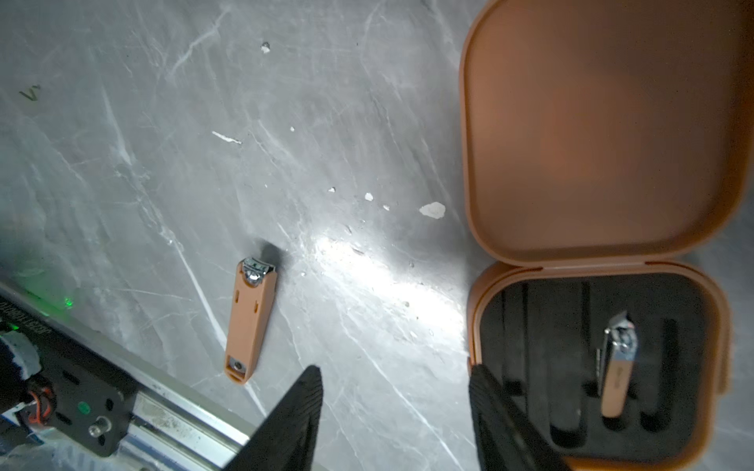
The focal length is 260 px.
Rotate this picture by 180°. Which side is the brown lid near <606, 92> on relative to the brown-handled clipper near <255, 273>, right or left? Format: JSON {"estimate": "left"}
To separate the brown lid near <606, 92> from the brown-handled clipper near <255, 273> by inserting the gripper between them, on which side of the brown lid near <606, 92> does it enter in the image, right or left? Format: JSON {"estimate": "left"}
